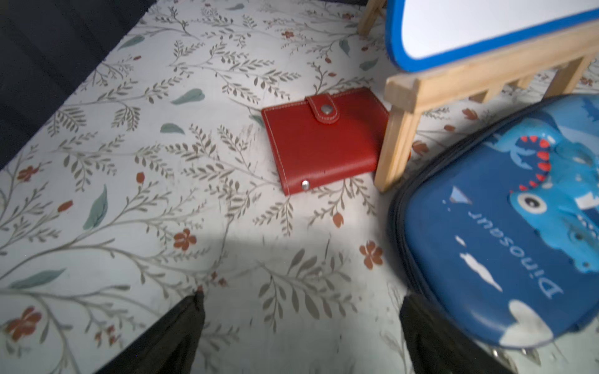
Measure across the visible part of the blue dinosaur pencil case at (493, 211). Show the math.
True size: about 12.7 cm
Edges: (493, 125), (493, 344)
Size in pixels = 344 - 125 = 219 px
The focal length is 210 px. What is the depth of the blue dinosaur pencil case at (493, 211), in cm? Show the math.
Distance from the camera = focal length * true size / size in pixels = 210 * 12.7 / 219 = 12.2 cm
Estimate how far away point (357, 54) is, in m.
0.228
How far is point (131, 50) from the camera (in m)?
0.221
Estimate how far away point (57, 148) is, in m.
0.165
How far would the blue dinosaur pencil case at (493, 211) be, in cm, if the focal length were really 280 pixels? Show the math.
Distance from the camera = focal length * true size / size in pixels = 280 * 12.7 / 219 = 16.2 cm
